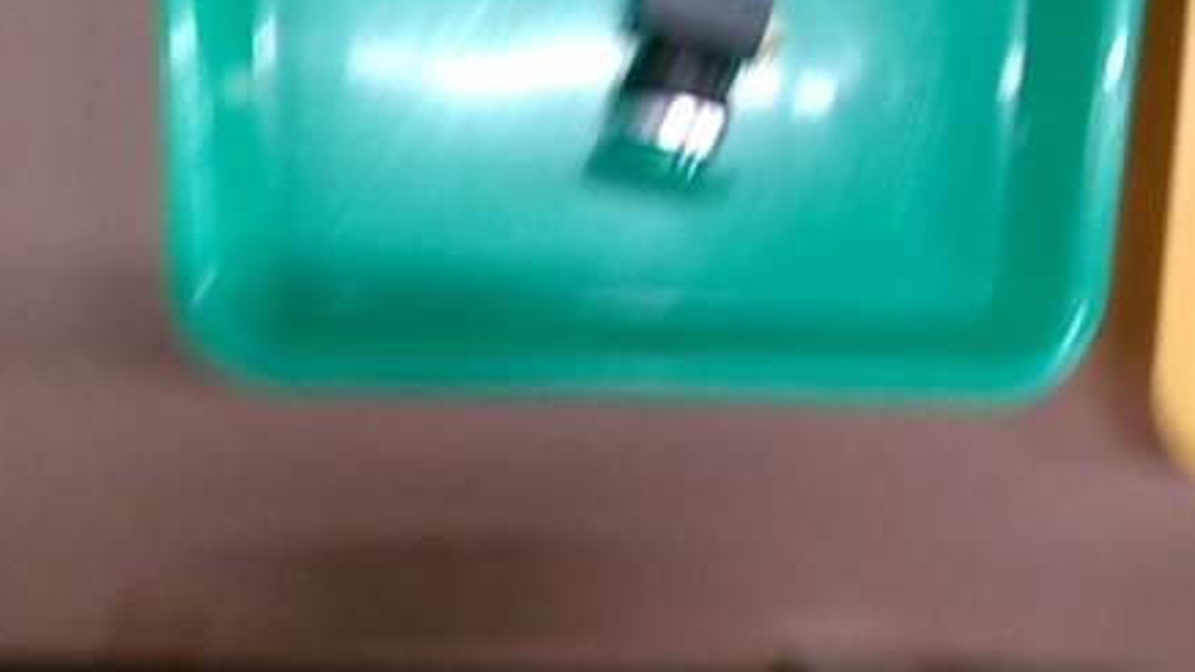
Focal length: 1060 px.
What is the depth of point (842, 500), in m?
0.320
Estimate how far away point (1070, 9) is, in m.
0.284
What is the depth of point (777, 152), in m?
0.299
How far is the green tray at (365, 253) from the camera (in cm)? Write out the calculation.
Actual size ≈ 24.9 cm
Edges: (163, 64), (1133, 64)
Size in pixels = 1133 − 163 = 970 px
Distance = focal length × actual size ÷ size in pixels = 1060 × 24.9 ÷ 970 = 27.2 cm
